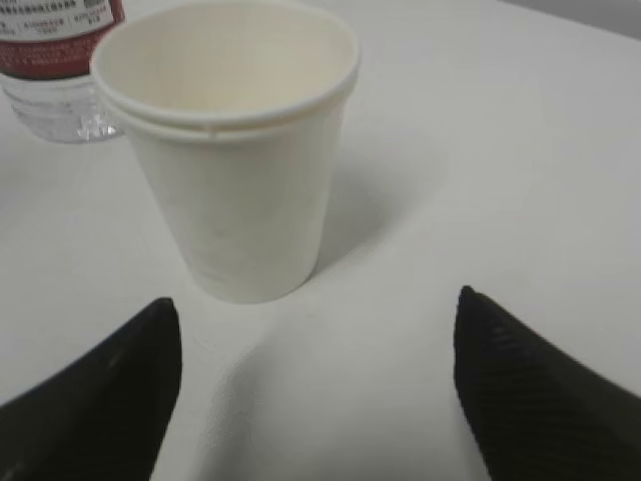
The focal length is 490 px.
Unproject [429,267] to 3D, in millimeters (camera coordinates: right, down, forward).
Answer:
(44, 18, 201)

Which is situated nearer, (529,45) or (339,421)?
(339,421)

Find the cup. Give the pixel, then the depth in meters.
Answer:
(231, 141), 0.121 meters

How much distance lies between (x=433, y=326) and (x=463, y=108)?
0.157 m

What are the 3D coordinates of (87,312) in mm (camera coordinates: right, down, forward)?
(-87, 33, 182)

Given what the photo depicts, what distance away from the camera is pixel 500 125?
277 millimetres

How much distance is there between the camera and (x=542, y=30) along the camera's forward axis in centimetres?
37.2

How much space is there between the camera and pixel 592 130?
0.902 ft

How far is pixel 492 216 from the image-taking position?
223mm

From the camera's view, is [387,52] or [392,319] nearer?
[392,319]

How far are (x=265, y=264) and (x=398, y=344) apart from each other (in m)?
0.055

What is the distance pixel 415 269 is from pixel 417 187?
5.2 cm

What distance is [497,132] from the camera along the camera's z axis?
0.893ft

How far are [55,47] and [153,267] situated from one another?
122 mm

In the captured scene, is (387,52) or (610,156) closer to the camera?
(610,156)

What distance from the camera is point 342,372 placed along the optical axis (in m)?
0.167

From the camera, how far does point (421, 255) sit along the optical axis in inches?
8.11

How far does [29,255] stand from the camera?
202 mm
